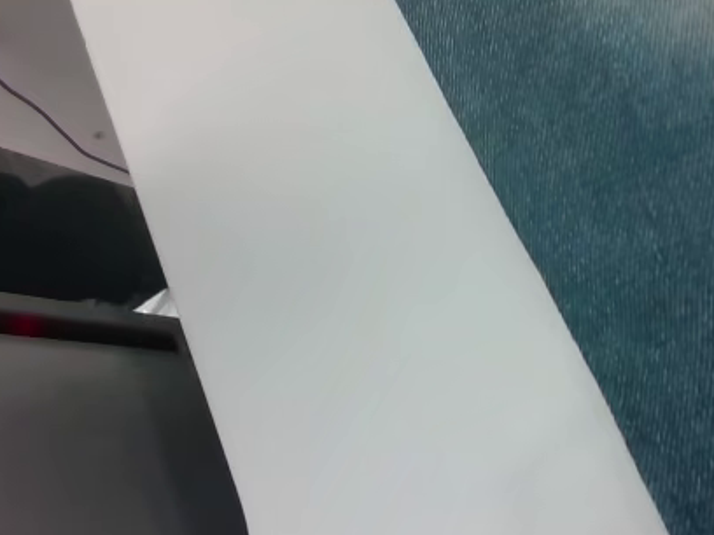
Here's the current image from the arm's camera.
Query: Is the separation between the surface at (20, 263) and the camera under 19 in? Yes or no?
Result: No.
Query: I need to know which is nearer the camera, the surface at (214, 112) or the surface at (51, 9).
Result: The surface at (214, 112).
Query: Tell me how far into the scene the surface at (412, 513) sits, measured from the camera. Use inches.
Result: Approximately 9.2 in.
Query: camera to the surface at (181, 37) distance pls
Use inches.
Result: Approximately 11.4 in.
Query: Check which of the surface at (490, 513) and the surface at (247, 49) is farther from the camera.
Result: The surface at (247, 49).
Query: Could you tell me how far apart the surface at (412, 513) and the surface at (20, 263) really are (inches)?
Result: Approximately 37.3 in.
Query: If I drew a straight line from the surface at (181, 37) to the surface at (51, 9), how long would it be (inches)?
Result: Approximately 17.0 in.
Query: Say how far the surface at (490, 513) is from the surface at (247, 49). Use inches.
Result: Approximately 5.2 in.
